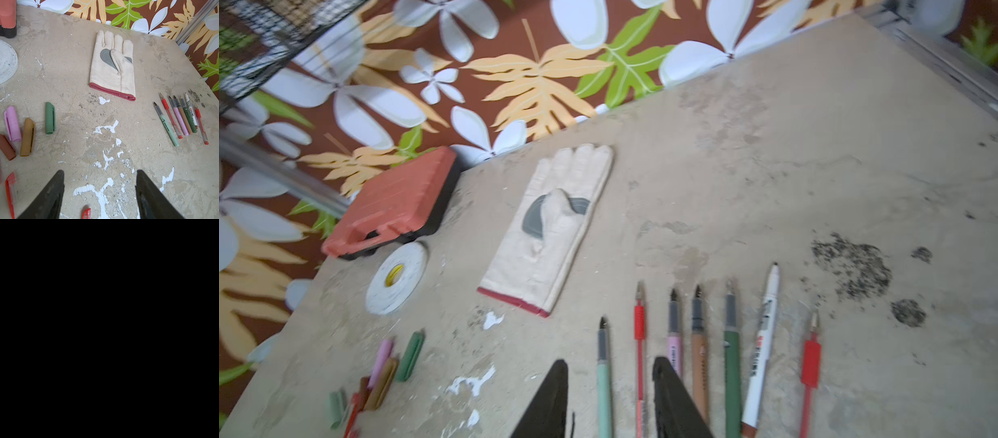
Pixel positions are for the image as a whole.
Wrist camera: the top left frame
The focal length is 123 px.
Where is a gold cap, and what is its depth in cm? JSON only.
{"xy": [27, 137], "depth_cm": 19.5}
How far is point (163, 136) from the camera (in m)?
0.313
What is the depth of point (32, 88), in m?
0.247
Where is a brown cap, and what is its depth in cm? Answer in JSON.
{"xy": [4, 144], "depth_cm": 18.1}
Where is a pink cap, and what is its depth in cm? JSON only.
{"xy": [12, 123], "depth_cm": 19.7}
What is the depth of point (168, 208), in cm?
6.0
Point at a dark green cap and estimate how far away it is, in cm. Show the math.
Pixel: (50, 118)
Endpoints: (49, 102), (49, 134)
Size in pixels = 134 − 102 = 32 px
Physical size ≈ 5.7 cm
Depth = focal length × physical size / size in pixels = 123 × 5.7 / 32 = 21.9 cm
